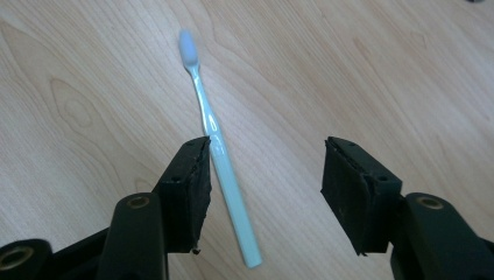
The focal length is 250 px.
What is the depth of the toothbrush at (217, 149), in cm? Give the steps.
True span ≈ 18.8 cm
Endpoints: (181, 32), (254, 264)
Span in pixels = √((254 - 181)² + (264 - 32)²) = 243 px
Distance from the camera = focal length · true span / span in pixels = 250 · 18.8 / 243 = 19.3 cm
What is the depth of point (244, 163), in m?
0.200
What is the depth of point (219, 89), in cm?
20.6
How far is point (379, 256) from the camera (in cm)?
20.6
